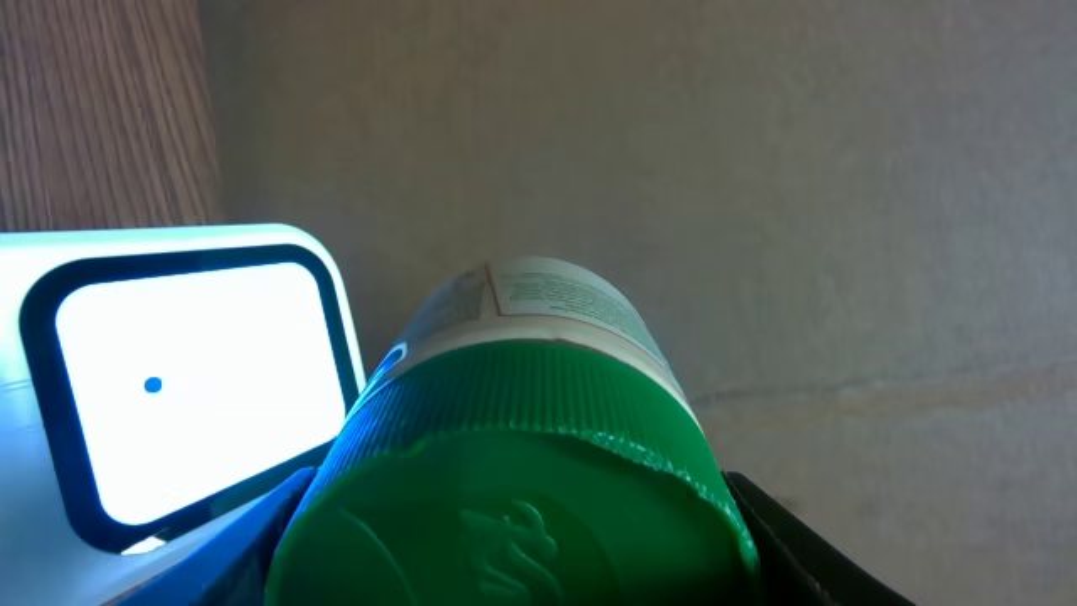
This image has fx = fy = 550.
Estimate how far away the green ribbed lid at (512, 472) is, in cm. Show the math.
Physical span: about 5.2 cm
Opposite edges: (320, 472), (719, 472)
Span in pixels = 719 - 320 = 399 px
Depth = focal length * physical span / span in pixels = 550 * 5.2 / 399 = 7.2 cm
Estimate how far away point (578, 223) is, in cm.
24.1
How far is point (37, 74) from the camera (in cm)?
19.6
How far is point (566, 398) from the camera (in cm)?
7.0
